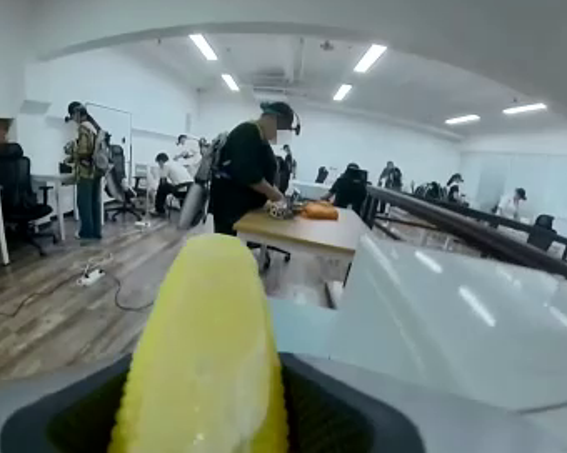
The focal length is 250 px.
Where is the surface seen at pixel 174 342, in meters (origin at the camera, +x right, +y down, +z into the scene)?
(-0.038, 0.042, 0.080)

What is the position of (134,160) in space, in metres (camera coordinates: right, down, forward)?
(-2.609, -1.213, 3.907)

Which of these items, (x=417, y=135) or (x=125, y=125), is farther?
(x=417, y=135)

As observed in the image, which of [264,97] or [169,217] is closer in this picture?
[169,217]

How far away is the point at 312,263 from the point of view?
298.1 cm

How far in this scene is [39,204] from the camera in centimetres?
177.8

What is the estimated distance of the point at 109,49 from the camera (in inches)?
107.91

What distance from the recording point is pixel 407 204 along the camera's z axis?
54.99 inches

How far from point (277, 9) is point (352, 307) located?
2.150 metres

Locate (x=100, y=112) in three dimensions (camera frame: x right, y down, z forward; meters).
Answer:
(-2.577, -1.733, 2.882)

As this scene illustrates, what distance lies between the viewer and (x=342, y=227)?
160.3 centimetres

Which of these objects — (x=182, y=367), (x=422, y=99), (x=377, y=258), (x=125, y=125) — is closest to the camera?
(x=182, y=367)

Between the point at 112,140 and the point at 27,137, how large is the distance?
1452 millimetres

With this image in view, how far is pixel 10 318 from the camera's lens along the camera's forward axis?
97.6 cm

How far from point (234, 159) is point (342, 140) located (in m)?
5.278

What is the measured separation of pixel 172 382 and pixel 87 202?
10.166 ft

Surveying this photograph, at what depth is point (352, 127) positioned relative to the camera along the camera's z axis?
19.996ft

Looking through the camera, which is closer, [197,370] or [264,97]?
[197,370]

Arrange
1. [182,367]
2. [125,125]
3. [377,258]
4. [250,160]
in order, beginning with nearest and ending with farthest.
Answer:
[182,367], [377,258], [250,160], [125,125]

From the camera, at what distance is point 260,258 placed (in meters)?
2.543

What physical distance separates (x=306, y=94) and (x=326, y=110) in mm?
628

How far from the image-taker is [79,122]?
2.022 metres

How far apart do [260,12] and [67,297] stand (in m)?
2.622
